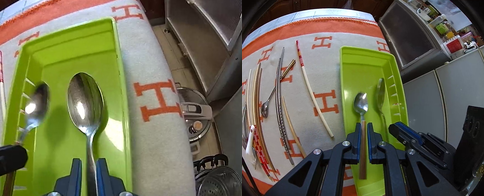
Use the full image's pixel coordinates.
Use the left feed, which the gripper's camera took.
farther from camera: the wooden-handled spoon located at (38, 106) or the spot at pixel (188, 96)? the spot at pixel (188, 96)
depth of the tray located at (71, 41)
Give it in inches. ~7.5 in
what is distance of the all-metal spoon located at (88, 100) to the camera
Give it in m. ~0.145 m
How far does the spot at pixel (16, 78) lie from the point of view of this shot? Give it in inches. ~6.3 in
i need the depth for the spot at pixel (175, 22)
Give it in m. ~0.876 m
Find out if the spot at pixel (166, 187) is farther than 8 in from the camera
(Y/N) N
